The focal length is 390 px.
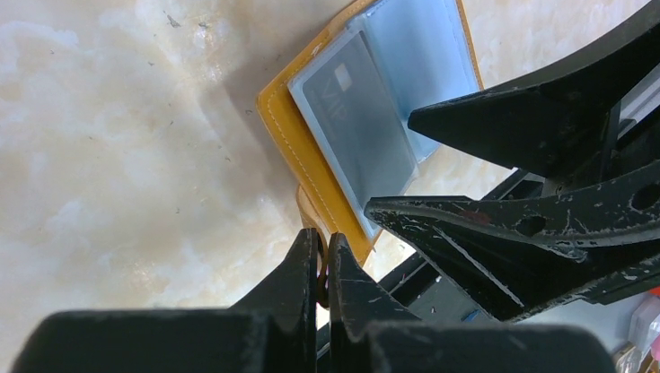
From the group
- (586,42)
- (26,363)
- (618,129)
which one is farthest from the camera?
(586,42)

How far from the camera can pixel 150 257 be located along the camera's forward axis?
16.1 cm

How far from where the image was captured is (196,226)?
0.170m

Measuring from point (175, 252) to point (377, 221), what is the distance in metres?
0.092

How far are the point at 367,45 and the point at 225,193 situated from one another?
3.89 inches

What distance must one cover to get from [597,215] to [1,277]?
0.192 meters

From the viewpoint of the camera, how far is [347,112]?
0.596 ft

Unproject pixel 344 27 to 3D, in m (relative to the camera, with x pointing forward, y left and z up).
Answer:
(0.185, -0.007, 0.076)

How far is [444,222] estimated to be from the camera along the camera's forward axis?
0.512 feet

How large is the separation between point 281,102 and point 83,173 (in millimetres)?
78

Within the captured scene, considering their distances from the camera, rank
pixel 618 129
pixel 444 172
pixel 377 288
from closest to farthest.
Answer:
pixel 377 288
pixel 618 129
pixel 444 172

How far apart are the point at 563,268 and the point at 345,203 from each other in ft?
0.300

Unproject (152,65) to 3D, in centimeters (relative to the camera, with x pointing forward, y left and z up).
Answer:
(14.6, 6.7, 4.6)

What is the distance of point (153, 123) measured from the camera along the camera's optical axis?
0.150 m

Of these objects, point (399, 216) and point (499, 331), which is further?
point (399, 216)

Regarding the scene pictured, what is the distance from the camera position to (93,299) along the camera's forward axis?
0.151 m

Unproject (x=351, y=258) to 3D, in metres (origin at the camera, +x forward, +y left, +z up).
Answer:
(0.112, -0.006, -0.021)

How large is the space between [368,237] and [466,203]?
62 mm

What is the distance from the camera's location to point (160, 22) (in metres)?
0.144

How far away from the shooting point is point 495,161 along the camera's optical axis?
0.211m

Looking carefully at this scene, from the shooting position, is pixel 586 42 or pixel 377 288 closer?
pixel 377 288

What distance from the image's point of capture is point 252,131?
176mm

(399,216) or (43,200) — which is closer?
(43,200)
